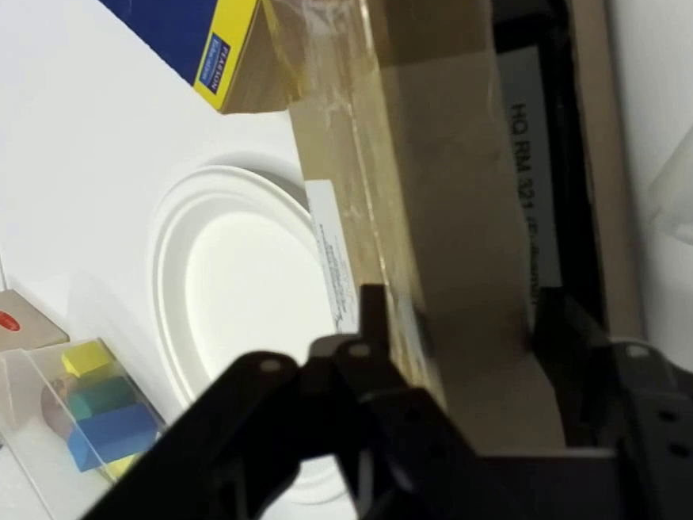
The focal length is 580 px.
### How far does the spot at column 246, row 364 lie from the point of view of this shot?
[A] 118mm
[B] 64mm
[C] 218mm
A

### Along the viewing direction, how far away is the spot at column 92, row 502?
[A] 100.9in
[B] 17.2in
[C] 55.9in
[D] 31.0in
B

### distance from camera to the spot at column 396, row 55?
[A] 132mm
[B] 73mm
A

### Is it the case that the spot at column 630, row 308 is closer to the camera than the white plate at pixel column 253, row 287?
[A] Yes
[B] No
A

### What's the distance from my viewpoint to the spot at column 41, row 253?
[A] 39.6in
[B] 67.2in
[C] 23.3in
C

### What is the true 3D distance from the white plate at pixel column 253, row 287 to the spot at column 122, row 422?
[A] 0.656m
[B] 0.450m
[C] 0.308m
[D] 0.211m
D

